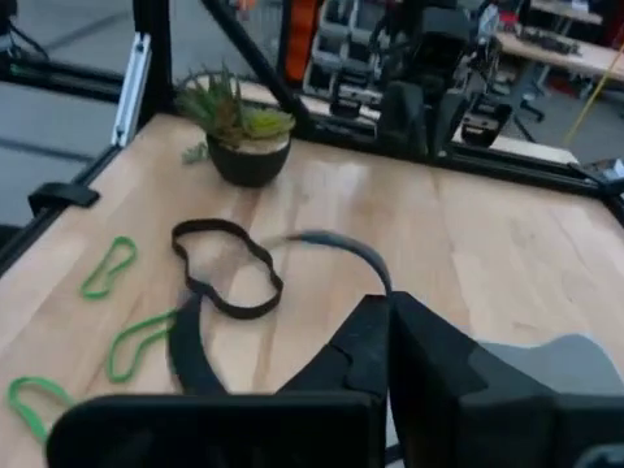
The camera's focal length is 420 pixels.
From the viewpoint of this photo, the spot at pixel (588, 259) is 516 mm away.
A string stretched from the spot at pixel (342, 337) to the spot at pixel (329, 196) would measure 459 mm.
Of the two, the spot at pixel (585, 170) and the spot at pixel (265, 134), the farther is the spot at pixel (585, 170).
Ranking the spot at pixel (329, 196) and the spot at pixel (430, 306) by depth, the farther comes out as the spot at pixel (329, 196).
Of the spot at pixel (268, 40) and the spot at pixel (342, 337), the lower depth value goes to the spot at pixel (342, 337).
The real-world distance between the spot at pixel (268, 40) and the spot at pixel (430, 306) is approximately 2389 mm.
The direct distance between the spot at pixel (265, 134) and the spot at pixel (585, 170) works out to 555 mm.
